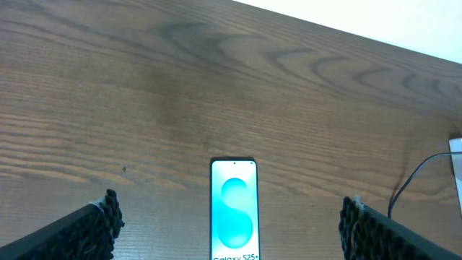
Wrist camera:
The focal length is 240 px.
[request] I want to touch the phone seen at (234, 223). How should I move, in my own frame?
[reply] 0.3cm to the right; 20.6cm down; 18.1cm forward
